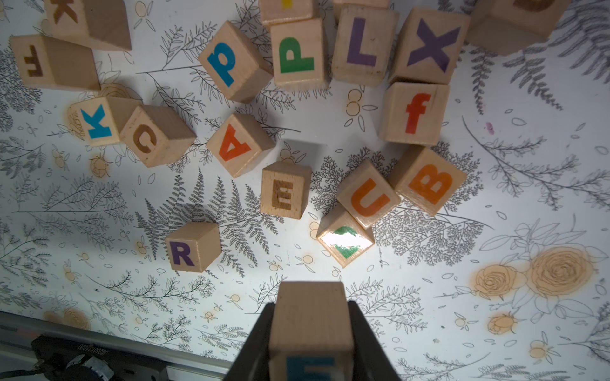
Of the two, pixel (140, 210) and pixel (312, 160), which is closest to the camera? Pixel (312, 160)
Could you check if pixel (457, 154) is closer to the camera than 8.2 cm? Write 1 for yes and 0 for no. 0
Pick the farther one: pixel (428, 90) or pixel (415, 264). Pixel (415, 264)
